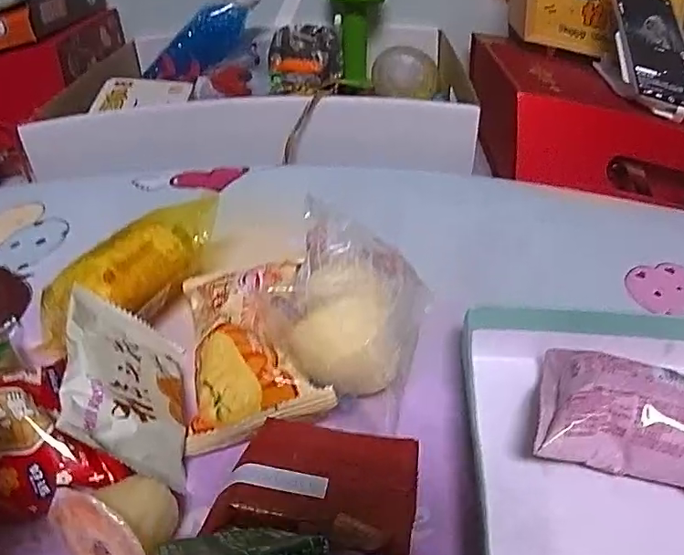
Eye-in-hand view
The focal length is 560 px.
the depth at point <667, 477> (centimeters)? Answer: 19.5
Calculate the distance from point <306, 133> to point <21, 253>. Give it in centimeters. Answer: 24.0
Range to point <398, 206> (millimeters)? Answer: 381
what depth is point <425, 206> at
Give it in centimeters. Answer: 38.2
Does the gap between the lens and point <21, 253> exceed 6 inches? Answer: Yes.
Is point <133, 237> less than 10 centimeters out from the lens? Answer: No.
